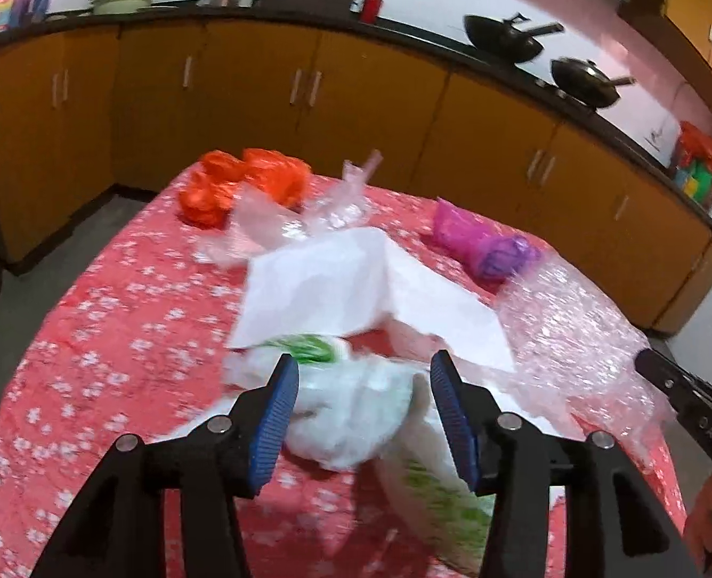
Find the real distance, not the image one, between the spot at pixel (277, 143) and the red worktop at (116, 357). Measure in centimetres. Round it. About 92 centimetres.
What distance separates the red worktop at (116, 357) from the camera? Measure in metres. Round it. About 0.16 metres.
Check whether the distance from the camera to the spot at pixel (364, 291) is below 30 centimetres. Yes.
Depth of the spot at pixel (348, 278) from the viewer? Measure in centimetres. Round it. About 20 centimetres.
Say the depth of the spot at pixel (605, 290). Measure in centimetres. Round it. About 116 centimetres.
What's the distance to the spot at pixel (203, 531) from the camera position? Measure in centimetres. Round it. About 4 centimetres.
